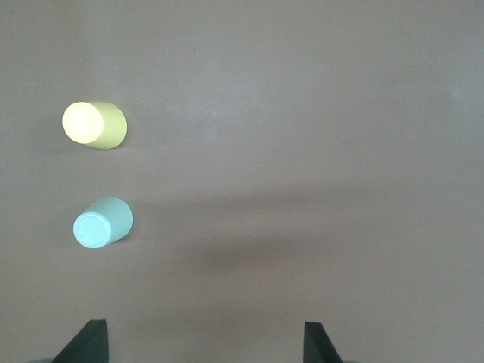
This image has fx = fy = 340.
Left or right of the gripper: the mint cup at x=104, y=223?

left

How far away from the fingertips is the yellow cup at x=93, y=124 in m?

0.389 metres

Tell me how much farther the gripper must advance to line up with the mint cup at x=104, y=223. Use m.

0.323 metres

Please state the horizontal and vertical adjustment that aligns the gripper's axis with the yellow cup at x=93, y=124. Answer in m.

0.176 metres to the left, 0.140 metres up

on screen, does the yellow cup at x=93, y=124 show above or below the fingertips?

above

